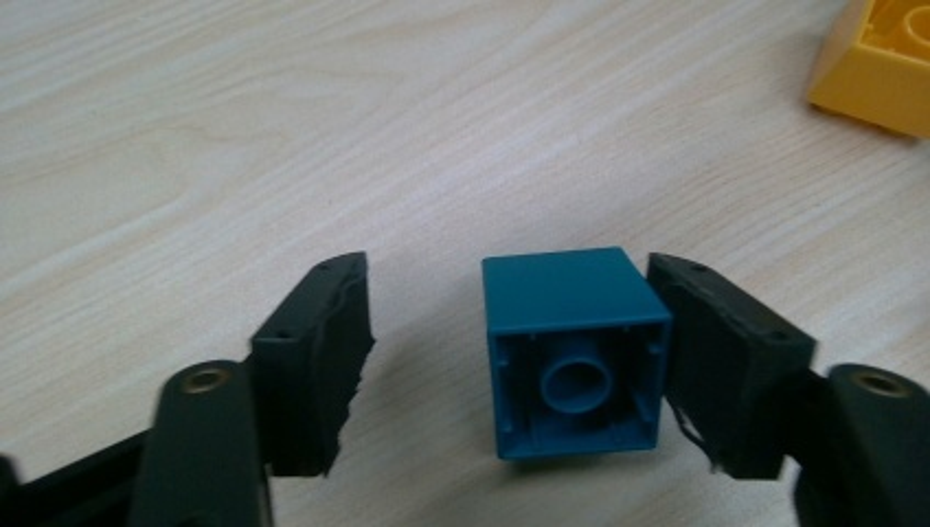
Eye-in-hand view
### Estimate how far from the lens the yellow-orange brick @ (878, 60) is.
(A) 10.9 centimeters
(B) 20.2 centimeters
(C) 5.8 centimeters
A

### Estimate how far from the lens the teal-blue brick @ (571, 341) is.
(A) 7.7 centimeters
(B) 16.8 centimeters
A

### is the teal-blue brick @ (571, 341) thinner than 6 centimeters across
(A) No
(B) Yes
B

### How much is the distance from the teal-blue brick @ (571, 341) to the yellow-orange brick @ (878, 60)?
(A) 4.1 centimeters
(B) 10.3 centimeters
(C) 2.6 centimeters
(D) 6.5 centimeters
B

